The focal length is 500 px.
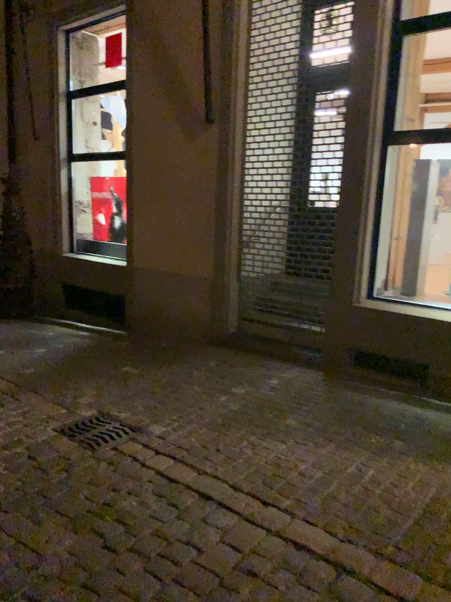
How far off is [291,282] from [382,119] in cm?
167

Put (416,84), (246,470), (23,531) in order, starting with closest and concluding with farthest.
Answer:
1. (23,531)
2. (246,470)
3. (416,84)

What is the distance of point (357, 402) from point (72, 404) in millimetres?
2150

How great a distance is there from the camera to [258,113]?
4.89 metres

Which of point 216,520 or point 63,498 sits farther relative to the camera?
point 63,498

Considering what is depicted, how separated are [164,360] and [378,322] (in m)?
2.01

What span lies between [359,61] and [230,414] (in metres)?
2.98

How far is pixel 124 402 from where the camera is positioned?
12.6ft

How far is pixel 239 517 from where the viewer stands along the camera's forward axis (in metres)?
2.39

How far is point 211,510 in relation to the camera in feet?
8.03

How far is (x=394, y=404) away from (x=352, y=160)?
200 centimetres

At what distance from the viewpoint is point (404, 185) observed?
13.5 ft

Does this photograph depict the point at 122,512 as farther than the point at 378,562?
Yes

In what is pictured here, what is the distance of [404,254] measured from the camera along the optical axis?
4.19m

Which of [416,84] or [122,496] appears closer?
[122,496]

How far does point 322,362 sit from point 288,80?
2.65 meters

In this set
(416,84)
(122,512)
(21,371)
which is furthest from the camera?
(21,371)

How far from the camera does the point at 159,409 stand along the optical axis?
3.68m

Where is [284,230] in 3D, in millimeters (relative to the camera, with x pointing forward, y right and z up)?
(4883, 586, 627)

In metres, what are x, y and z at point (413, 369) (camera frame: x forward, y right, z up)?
(4.06, 1.54, -0.61)

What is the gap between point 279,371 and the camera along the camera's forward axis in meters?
4.45

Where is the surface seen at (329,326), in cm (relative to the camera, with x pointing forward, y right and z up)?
(441, 92, -29)

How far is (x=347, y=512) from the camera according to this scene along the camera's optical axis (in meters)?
2.39
